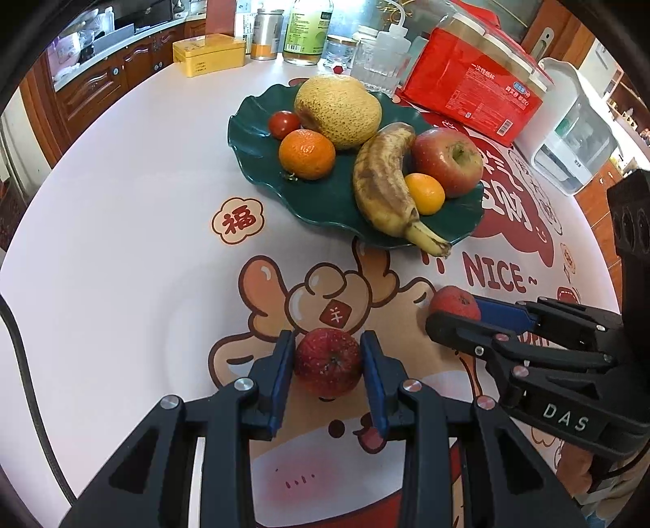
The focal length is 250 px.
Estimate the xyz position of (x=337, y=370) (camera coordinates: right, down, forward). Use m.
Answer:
(0.006, 0.040, 0.101)

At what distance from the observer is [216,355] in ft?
0.390

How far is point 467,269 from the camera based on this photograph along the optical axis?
18.3cm

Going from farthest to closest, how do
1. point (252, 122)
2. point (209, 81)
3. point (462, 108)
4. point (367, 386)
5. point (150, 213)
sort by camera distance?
point (462, 108) > point (209, 81) > point (252, 122) > point (150, 213) > point (367, 386)

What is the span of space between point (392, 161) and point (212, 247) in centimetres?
13.4

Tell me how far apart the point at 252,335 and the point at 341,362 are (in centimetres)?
5.3

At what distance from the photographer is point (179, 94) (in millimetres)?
229

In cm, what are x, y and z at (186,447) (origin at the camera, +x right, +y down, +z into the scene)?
(-4.4, 5.5, 5.6)

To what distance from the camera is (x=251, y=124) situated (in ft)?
0.599

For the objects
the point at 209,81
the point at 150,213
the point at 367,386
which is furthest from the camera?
the point at 209,81

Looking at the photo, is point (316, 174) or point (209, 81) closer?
point (316, 174)

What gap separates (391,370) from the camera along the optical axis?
88 mm

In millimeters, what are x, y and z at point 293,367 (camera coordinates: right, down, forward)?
(-13, 42, 108)

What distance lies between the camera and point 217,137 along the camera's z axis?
0.637ft

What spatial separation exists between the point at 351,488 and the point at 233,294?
5.13 inches

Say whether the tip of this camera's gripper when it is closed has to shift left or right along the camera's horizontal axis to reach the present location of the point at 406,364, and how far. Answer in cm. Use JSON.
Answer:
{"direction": "right", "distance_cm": 5.0}

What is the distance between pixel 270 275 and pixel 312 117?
122 millimetres

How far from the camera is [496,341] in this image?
0.091 metres

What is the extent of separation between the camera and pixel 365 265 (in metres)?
0.163

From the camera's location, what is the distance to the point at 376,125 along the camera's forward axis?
16.8 cm

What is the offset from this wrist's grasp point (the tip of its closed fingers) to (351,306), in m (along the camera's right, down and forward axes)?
(0.017, -0.017, 0.017)

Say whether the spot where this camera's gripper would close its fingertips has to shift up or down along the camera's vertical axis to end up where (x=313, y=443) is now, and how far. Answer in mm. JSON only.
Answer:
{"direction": "down", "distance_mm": 53}

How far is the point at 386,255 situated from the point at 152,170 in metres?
0.205

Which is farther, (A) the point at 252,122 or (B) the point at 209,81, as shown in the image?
(B) the point at 209,81

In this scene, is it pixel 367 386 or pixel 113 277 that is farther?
pixel 113 277

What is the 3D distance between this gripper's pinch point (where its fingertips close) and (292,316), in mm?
22

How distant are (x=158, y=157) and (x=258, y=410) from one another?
0.221 meters
